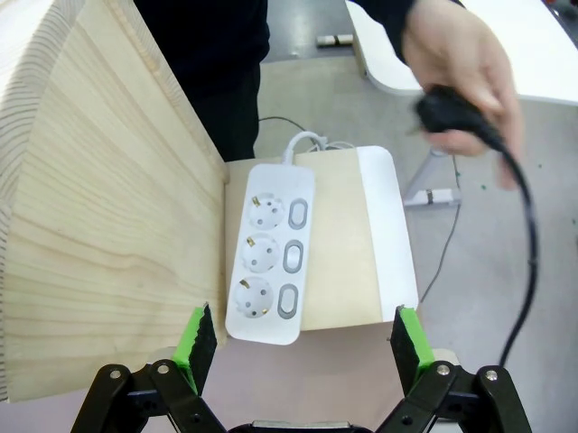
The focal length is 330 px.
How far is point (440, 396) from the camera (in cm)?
7.4
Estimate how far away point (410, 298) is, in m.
0.323
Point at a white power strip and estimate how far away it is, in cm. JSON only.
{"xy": [269, 268], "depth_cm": 30.4}
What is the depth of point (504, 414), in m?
0.062
